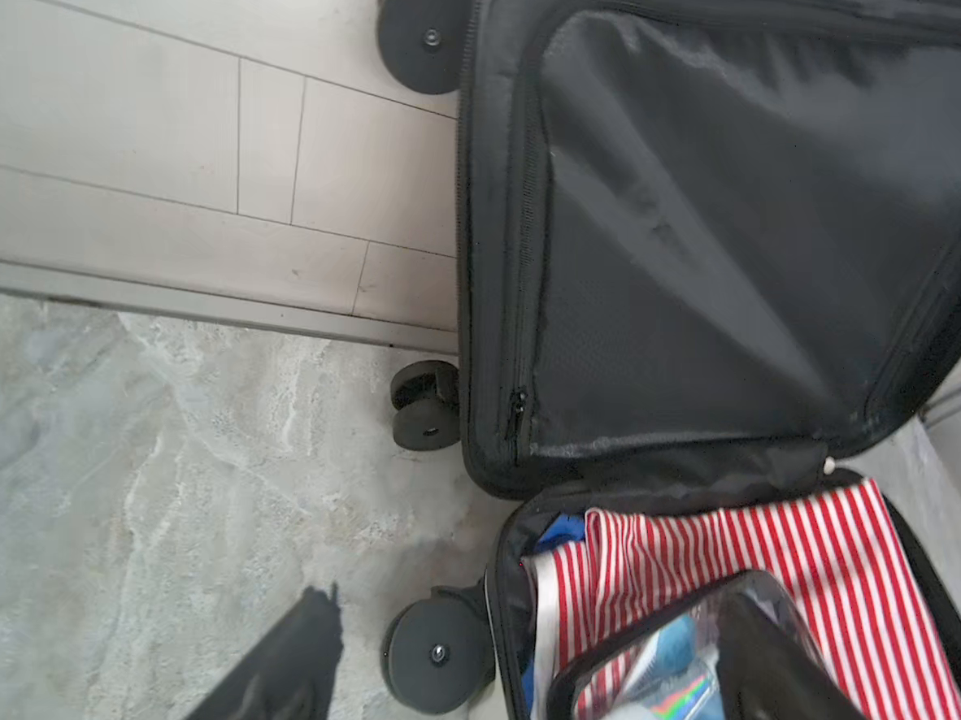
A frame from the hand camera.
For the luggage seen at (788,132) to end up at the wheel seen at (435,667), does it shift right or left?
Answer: Left
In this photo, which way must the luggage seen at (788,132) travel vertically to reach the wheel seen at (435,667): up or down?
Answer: Down
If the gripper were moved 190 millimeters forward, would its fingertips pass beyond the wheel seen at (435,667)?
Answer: Yes
